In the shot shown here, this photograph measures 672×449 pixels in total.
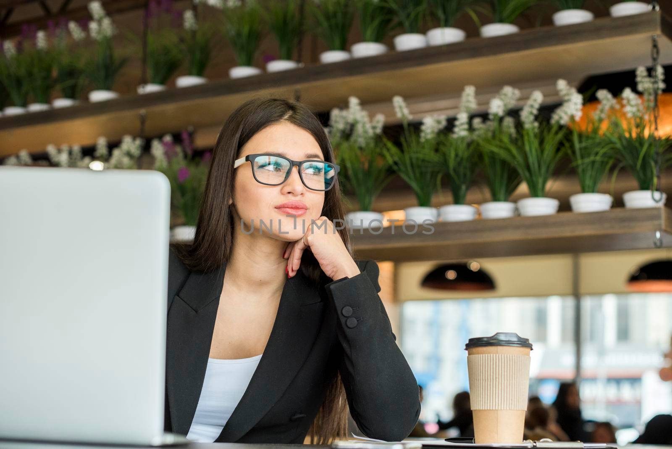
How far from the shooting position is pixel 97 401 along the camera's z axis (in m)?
0.78

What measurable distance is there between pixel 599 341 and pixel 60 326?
951 cm

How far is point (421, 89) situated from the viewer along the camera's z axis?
328cm

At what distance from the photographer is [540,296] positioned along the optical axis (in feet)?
31.7

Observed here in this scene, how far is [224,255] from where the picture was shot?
1.70m

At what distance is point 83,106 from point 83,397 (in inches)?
133

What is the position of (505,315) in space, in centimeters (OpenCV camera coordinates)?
(234, 125, 1012)

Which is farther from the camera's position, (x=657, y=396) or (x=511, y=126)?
(x=657, y=396)

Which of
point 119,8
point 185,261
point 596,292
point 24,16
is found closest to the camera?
point 185,261

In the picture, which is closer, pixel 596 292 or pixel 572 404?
pixel 572 404

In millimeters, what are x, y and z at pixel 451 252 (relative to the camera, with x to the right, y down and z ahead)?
(498, 120, 3156)

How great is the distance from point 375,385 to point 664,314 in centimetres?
905

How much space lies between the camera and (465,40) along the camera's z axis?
9.72ft

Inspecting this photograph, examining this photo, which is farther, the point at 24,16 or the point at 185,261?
the point at 24,16

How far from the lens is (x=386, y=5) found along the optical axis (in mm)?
3168

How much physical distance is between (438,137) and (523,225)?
57cm

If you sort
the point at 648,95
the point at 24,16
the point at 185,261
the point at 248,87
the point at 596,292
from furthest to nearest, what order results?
the point at 596,292, the point at 24,16, the point at 248,87, the point at 648,95, the point at 185,261

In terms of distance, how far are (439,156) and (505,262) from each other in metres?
7.19

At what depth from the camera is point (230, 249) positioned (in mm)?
1743

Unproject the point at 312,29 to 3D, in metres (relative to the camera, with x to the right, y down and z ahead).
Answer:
(-0.11, -0.90, 3.37)

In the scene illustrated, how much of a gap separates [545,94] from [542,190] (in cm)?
152

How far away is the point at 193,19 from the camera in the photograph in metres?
3.75

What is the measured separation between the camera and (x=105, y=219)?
2.59 ft
